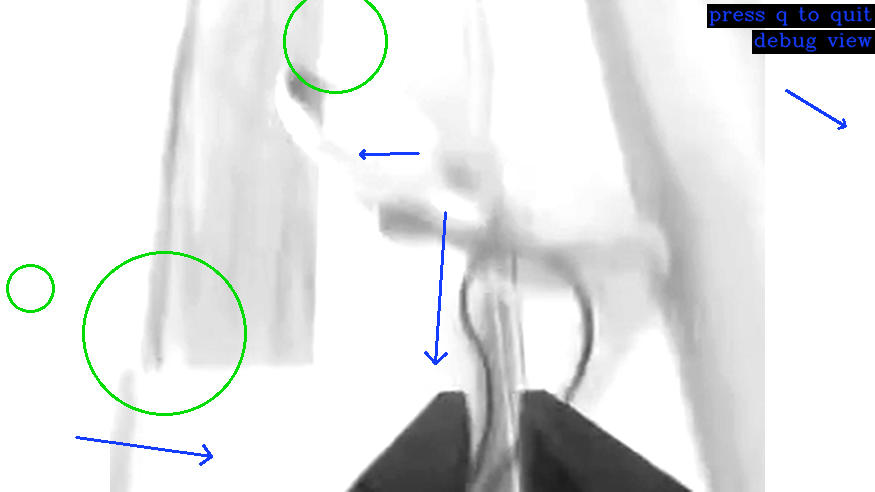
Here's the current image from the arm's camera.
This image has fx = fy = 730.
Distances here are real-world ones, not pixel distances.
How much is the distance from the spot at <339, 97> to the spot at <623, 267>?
9.5 centimetres.

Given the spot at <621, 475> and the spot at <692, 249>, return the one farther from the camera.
The spot at <692, 249>.

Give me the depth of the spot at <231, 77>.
21.9 centimetres.

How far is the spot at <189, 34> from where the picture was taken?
22.7 centimetres.

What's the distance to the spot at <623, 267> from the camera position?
19.2 centimetres.

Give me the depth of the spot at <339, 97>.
21.7 centimetres.

